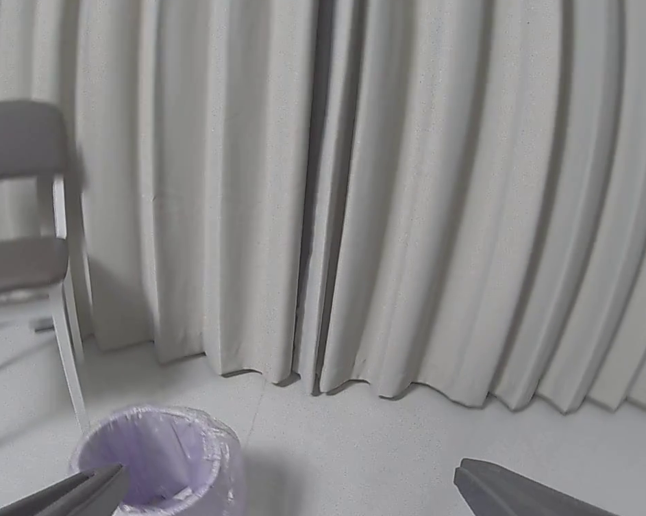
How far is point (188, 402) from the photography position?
887 millimetres

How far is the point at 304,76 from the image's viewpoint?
77.5 centimetres

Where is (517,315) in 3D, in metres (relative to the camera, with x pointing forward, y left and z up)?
(0.926, -0.548, -0.152)

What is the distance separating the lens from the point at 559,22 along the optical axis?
68.6cm

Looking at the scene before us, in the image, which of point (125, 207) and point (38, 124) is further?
point (125, 207)

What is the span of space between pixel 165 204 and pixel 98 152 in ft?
0.824

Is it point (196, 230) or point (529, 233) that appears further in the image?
point (196, 230)

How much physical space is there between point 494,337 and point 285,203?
0.663 metres

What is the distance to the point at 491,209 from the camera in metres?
0.881

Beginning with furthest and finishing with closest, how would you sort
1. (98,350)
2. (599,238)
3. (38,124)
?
1. (98,350)
2. (599,238)
3. (38,124)

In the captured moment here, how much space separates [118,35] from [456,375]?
1359 mm

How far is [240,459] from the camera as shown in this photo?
0.508m

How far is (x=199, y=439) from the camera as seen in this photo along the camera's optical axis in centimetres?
51.4

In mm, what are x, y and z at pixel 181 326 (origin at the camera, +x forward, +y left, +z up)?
(1023, 434, -208)

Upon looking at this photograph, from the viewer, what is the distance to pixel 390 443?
2.767ft

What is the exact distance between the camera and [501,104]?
81.9 centimetres

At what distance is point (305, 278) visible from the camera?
94.4 cm

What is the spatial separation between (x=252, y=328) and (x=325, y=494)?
0.501m

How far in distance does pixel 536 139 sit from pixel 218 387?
42.38 inches

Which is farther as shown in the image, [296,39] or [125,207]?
[125,207]

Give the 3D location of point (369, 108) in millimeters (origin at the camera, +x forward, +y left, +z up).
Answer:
(788, -109, 342)

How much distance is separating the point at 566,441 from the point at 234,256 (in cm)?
112.2

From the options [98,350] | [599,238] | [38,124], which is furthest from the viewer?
[98,350]
